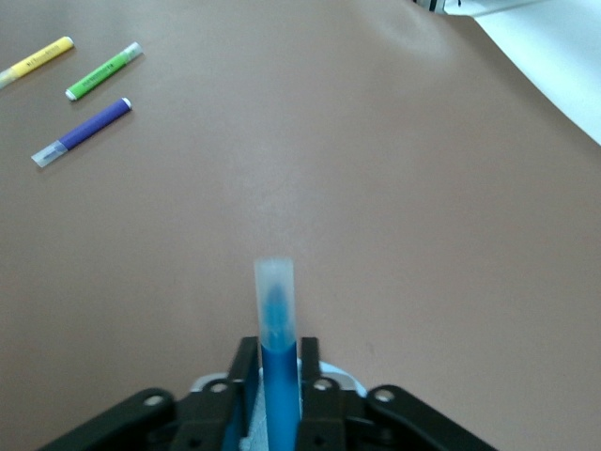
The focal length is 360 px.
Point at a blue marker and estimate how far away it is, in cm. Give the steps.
Pixel: (111, 113)
Edges: (36, 163), (129, 101)
Size in the image = √((129 - 36)² + (163 - 101)²) = 112 px
True size ≈ 13.1 cm
Depth = focal length × true size / size in the image = 360 × 13.1 / 112 = 42.1 cm
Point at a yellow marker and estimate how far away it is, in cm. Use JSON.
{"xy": [20, 69], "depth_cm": 52.5}
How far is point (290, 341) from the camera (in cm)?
14.7
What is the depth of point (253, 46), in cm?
52.9
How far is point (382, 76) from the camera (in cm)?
46.7
